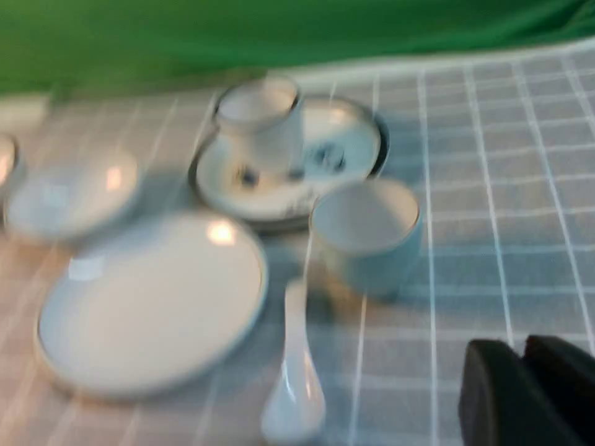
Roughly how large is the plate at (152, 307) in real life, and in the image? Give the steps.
True size: about 17.8 cm
Edges: (44, 363), (262, 249)
Size in pixels = sqrt((262 - 44)^2 + (363 - 249)^2) = 246 px
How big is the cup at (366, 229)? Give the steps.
True size: about 7.9 cm
Edges: (366, 180), (366, 293)
Size in pixels = 293 - 180 = 113 px
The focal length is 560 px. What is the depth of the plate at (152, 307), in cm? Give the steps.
Depth = focal length * true size / size in pixels = 560 * 17.8 / 246 = 40.5 cm
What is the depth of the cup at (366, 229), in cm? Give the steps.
Depth = focal length * true size / size in pixels = 560 * 7.9 / 113 = 39.2 cm
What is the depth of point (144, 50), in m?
0.69
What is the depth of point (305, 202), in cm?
50.1
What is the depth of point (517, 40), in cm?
61.8
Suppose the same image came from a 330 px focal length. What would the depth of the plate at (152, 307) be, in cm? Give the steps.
Depth = focal length * true size / size in pixels = 330 * 17.8 / 246 = 23.9 cm
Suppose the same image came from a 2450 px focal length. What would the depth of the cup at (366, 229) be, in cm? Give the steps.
Depth = focal length * true size / size in pixels = 2450 * 7.9 / 113 = 171.3 cm
